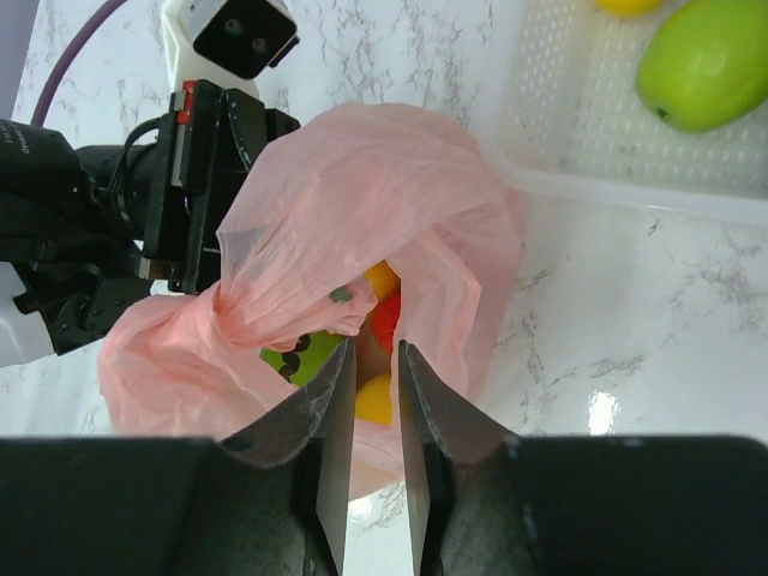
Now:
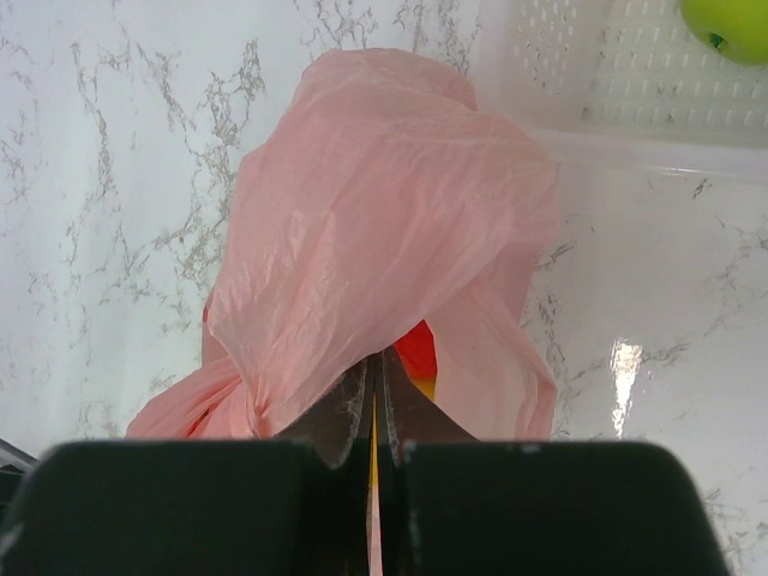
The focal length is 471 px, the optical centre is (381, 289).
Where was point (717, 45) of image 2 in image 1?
[662, 117]
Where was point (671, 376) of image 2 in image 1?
[632, 383]
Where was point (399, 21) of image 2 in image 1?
[412, 81]
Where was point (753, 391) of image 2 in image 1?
[697, 396]
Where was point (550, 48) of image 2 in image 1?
[536, 110]
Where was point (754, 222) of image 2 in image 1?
[696, 256]
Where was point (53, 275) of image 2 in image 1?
hidden
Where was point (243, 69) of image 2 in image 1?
hidden
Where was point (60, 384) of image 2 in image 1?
[69, 386]
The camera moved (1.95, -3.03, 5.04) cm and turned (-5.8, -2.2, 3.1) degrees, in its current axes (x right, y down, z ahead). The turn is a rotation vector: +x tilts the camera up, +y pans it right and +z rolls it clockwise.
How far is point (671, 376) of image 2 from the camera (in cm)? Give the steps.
Match in image 1: (632, 383)
Lens distortion: small
With the camera's turn undone = (632, 383) rotated by (5.8, 2.2, -3.1) degrees = (656, 322)
Disparity in y = 322 - 376 = -54 px
Pixels from centre = 322 - 289 = 33 px
Depth = (focal length × move down - pixels from centre × move ahead) / disparity = (471 × (-3.03) - 33 × 5.04) / (-54) = (-1427.13 - 166.32) / (-54) = -1593.45 / (-54) = 29.5 cm
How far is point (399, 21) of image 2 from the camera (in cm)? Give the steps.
Match in image 1: (412, 81)
Lens distortion: small
With the camera's turn undone = (412, 81) rotated by (5.8, 2.2, -3.1) degrees = (419, 18)
Disparity in x = 419 - 399 = 20 px
Pixels from centre = 419 - 381 = 38 px
Depth = (focal length × move right - pixels from centre × move ahead) / disparity = (471 × 1.95 - 38 × 5.04) / 20 = (918.45 - 191.52) / 20 = 726.93 / 20 = 36.3 cm
